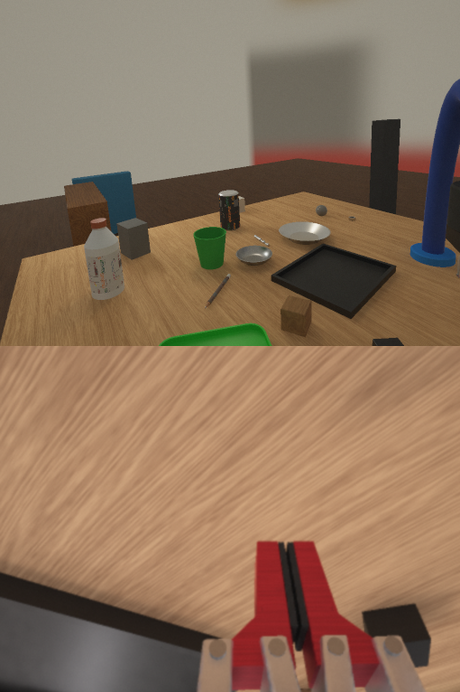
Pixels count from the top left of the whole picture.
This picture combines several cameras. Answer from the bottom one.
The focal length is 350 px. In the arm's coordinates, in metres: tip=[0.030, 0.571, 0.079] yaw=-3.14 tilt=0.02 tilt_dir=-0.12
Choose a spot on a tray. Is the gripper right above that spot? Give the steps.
Tray: at (54, 654)
Spot straight below the gripper: (272, 474)
Error right in the picture ≈ -0.149 m
Error up in the picture ≈ -0.172 m
Picture right, in the arm's axes = (cos(yaw), sin(yaw)) = (cos(-3.14), sin(-3.14)) = (-1.000, -0.002)
Picture up, in the arm's axes = (-sin(yaw), cos(yaw)) = (0.002, -1.000)
Move = error right × picture right + error up × picture up = -0.149 × (-1.000, -0.002) + (-0.172) × (0.002, -1.000) = (0.149, 0.172) m
New position = tip + move = (0.030, 0.571) + (0.149, 0.172) = (0.179, 0.743) m
Distance to move = √(0.149² + 0.172²) = 0.228 m
Lined up (within 0.02 m)? 0.228 ≥ 0.02, so no
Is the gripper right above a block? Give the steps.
Block: at (402, 626)
Spot straight below the gripper: (272, 474)
Error right in the picture ≈ 0.091 m
Error up in the picture ≈ -0.109 m
Picture right, in the arm's axes = (cos(yaw), sin(yaw)) = (cos(-3.14), sin(-3.14)) = (-1.000, -0.002)
Picture up, in the arm's axes = (-sin(yaw), cos(yaw)) = (0.002, -1.000)
Move = error right × picture right + error up × picture up = 0.091 × (-1.000, -0.002) + (-0.109) × (0.002, -1.000) = (-0.091, 0.109) m
New position = tip + move = (0.030, 0.571) + (-0.091, 0.109) = (-0.061, 0.680) m
Distance to move = √((-0.091)² + 0.109²) = 0.142 m
Lined up (within 0.02 m)? 0.142 ≥ 0.02, so no
